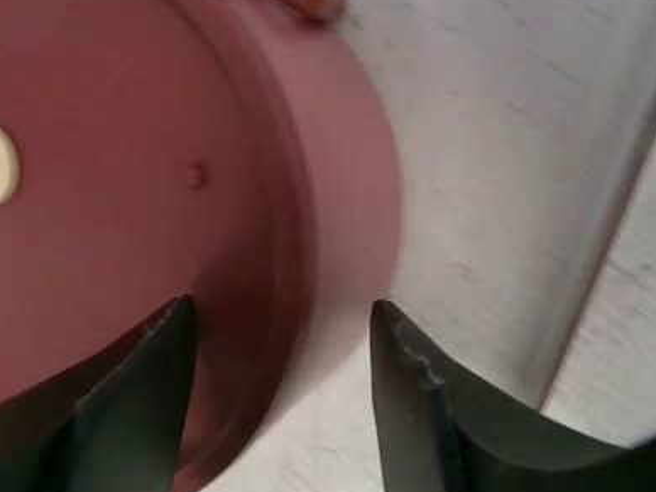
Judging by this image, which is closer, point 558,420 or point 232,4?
point 232,4

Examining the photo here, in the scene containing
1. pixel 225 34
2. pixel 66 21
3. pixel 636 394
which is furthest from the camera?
pixel 636 394

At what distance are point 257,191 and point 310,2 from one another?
4.5 cm

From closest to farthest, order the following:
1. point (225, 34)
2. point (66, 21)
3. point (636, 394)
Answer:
point (225, 34)
point (66, 21)
point (636, 394)

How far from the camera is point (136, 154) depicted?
151mm

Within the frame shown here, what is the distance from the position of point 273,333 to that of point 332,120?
1.91 inches

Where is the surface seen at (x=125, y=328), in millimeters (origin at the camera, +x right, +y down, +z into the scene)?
(-49, 20, 160)

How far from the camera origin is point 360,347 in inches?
8.06

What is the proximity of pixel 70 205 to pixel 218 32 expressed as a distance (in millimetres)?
62

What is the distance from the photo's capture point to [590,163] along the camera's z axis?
17.1 cm

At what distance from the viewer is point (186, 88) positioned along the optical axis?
14.2 centimetres

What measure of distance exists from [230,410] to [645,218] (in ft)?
0.37

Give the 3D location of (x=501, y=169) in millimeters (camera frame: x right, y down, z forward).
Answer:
(47, -21, 180)

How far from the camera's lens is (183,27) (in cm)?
13.9

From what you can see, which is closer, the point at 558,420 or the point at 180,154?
the point at 180,154

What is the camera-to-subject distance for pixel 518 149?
17.8cm

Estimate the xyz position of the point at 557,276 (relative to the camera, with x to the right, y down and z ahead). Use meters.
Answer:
(0.061, 0.008, 0.179)

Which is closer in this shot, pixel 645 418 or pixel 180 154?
pixel 180 154

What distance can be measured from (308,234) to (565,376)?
0.313 feet

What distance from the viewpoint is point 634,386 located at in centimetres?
17.6

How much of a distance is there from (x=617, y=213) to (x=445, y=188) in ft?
0.15

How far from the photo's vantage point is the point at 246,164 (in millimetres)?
139

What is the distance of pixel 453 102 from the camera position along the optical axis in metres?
0.18
